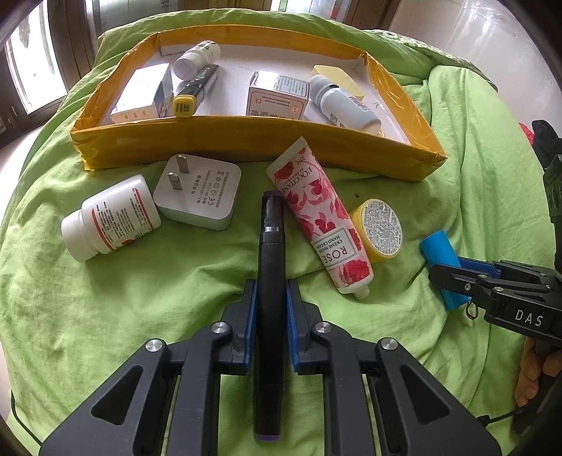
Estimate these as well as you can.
The rose hand cream tube is approximately 2.8 centimetres in width.
Measured in 3D, the distance from the rose hand cream tube at (320, 218) to the blue pack at (437, 249) is 10.8 centimetres.
The camera is separated from the yellow-taped cardboard box by 12.9 centimetres.
For the yellow jar versus the white pill bottle, closer to the camera is the white pill bottle.
From where the picture was taken, the black marker pen is about 11.5 centimetres away.
